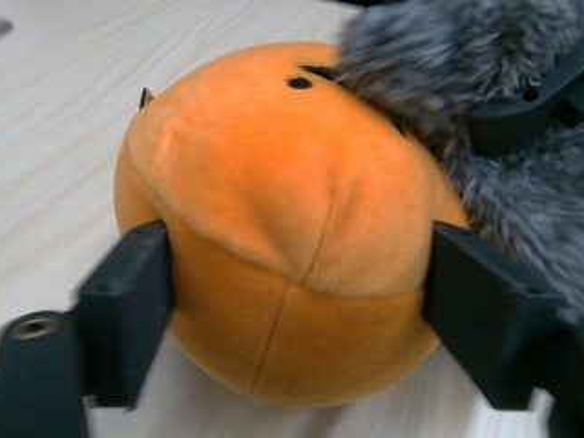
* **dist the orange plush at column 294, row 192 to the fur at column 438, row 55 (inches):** 2
